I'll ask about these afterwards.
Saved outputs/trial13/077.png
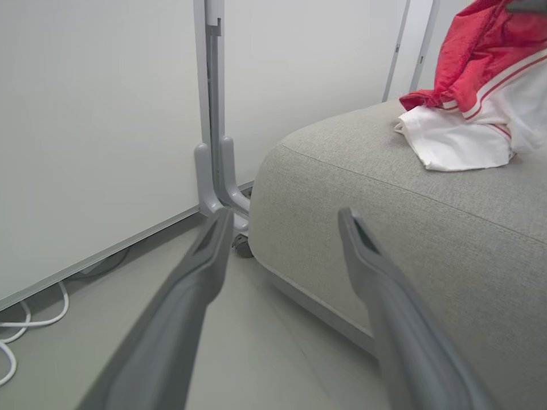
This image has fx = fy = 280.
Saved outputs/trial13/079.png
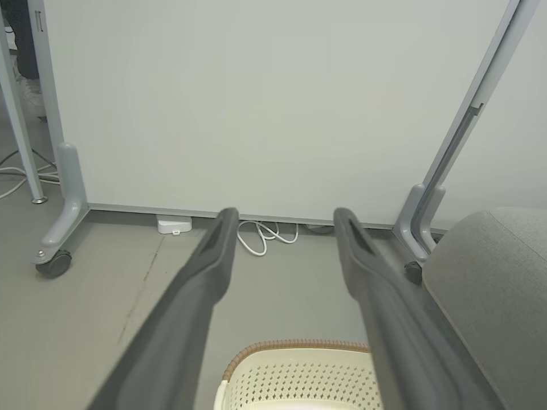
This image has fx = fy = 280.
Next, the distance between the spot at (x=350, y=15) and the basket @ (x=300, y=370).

689 mm

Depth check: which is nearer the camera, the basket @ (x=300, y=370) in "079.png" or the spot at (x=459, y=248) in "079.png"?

the basket @ (x=300, y=370) in "079.png"

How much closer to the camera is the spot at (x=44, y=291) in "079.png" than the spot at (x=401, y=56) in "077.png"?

642 mm

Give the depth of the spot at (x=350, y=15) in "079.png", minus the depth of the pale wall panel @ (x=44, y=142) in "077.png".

124 mm

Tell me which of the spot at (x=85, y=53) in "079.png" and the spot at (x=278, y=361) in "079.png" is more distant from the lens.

the spot at (x=85, y=53) in "079.png"

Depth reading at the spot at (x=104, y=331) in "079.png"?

558 mm

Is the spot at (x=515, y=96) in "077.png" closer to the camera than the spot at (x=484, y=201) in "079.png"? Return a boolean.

true

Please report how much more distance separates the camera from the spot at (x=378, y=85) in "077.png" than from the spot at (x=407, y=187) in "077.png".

976 mm

